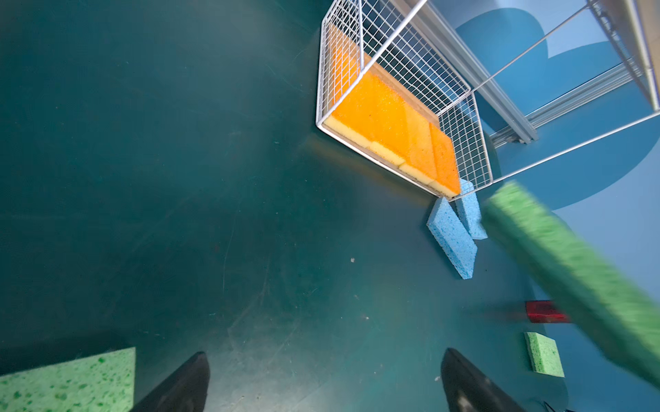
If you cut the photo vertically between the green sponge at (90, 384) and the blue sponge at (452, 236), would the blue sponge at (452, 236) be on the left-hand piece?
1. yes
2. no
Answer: 2. no
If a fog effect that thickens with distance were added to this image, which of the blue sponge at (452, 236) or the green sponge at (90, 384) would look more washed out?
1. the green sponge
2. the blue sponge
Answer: 2. the blue sponge
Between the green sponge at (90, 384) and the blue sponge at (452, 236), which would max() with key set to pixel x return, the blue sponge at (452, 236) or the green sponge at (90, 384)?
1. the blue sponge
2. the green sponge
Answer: 1. the blue sponge
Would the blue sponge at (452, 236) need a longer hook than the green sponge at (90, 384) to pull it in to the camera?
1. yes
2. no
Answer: 1. yes
